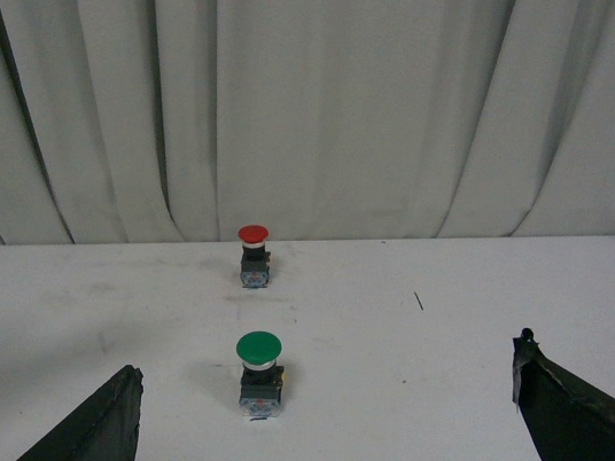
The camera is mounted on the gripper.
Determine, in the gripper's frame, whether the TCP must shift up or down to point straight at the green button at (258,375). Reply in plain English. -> Go down.
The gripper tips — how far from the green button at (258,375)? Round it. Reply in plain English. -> Around 29cm to the green button at (258,375).
